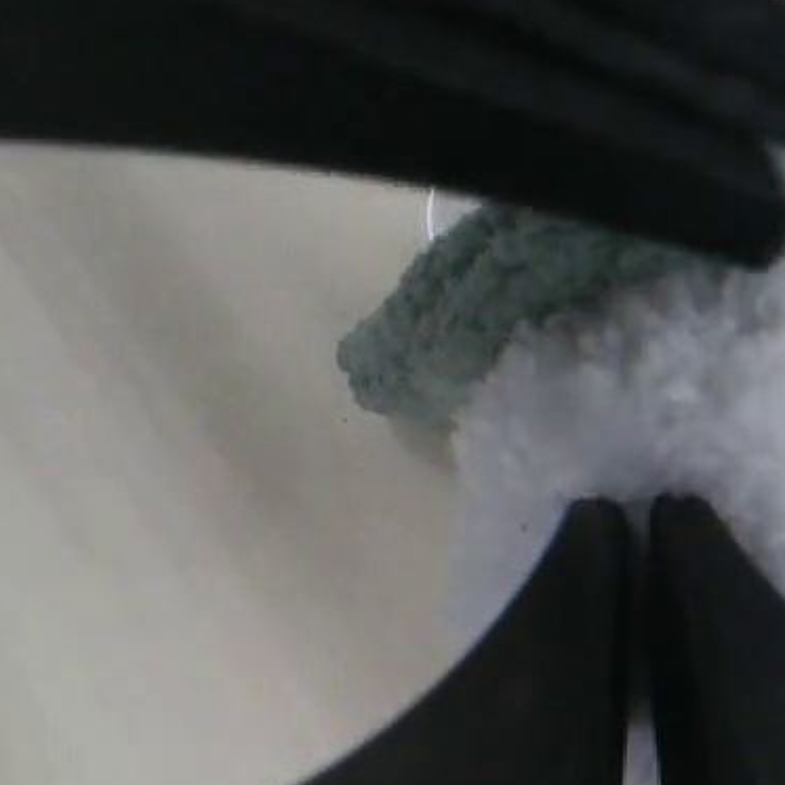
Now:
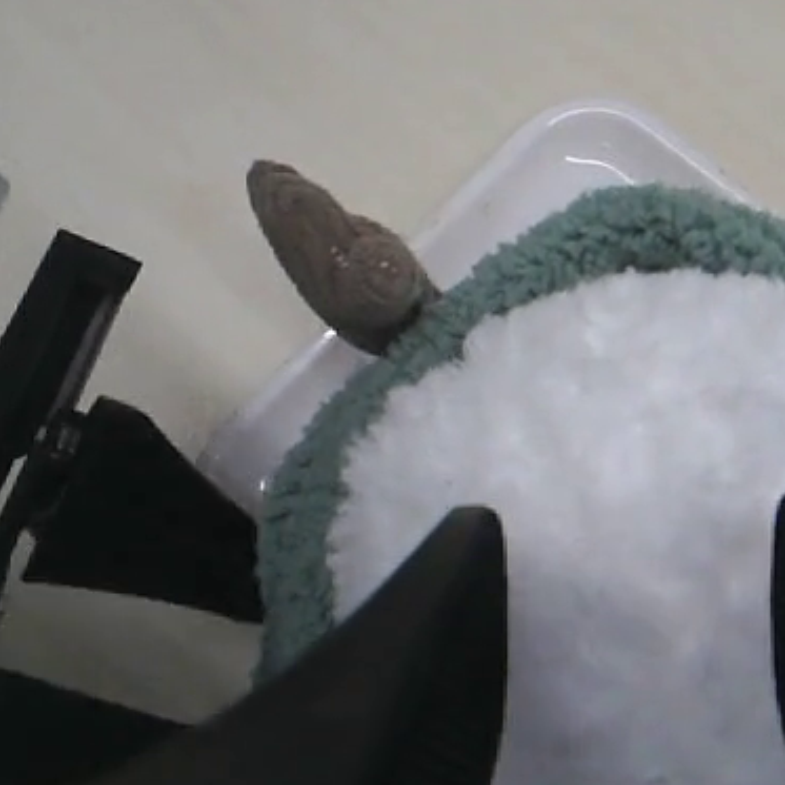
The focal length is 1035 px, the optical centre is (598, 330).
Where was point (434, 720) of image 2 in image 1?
on the gripper
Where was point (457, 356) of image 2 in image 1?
moved
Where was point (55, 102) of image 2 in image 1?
out of view
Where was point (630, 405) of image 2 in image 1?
moved
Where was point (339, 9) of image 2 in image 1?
out of view
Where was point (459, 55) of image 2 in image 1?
out of view
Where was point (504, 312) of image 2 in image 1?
moved
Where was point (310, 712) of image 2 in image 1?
on the gripper
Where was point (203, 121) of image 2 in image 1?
out of view
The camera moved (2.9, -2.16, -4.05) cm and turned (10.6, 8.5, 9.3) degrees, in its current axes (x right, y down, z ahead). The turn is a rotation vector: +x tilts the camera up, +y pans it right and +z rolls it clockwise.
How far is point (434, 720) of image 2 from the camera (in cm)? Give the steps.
Same point in image 1: it moves with the camera, so can't triangulate
Depth by eye ≈ 8.3 cm
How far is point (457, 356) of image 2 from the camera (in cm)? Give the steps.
Same point in image 1: it moved, so can't triangulate
Depth by eye ≈ 15.5 cm
